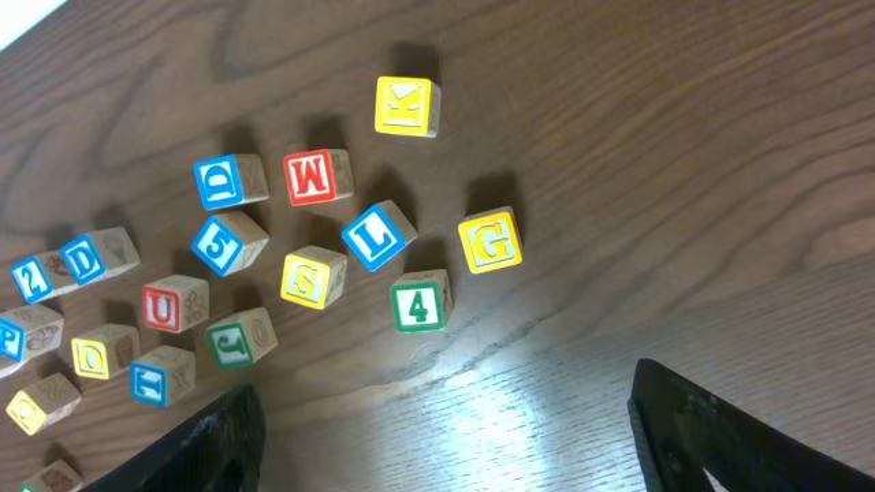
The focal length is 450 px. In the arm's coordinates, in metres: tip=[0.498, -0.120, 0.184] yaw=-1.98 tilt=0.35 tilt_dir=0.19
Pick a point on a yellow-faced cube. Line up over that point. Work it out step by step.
Yellow-faced cube: pixel (487, 230)
Where the gripper would land: (491, 267)
Error right in the picture ≈ -0.002 m
Error up in the picture ≈ 0.021 m
Picture right, in the arm's axes = (cos(yaw), sin(yaw)) = (cos(-1.98), sin(-1.98)) = (-0.398, -0.917)
Picture up, in the arm's axes = (-sin(yaw), cos(yaw)) = (0.917, -0.398)
Move = error right * picture right + error up * picture up = -0.002 * (-0.398, -0.917) + 0.021 * (0.917, -0.398) = (0.020, -0.007) m
New position = tip + move = (0.498, -0.120) + (0.020, -0.007) = (0.518, -0.127) m
Distance to move = sqrt(0.020^2 + (-0.007)^2) = 0.021 m
Lined up to begin with (within 0.02 m)? 0.021 >= 0.02, so no
